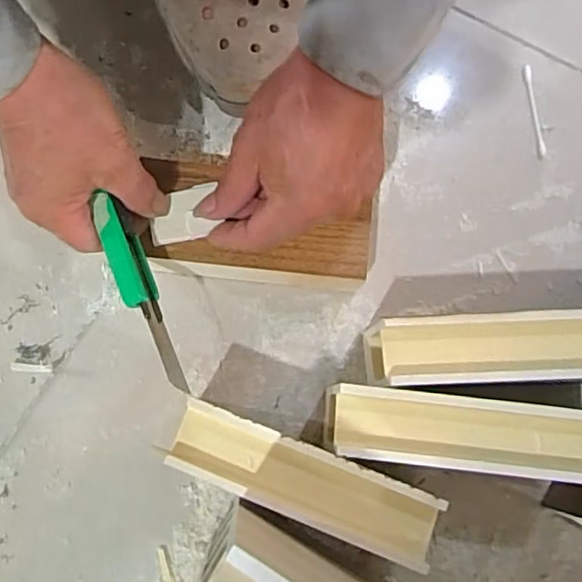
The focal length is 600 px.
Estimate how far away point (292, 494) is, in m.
0.337
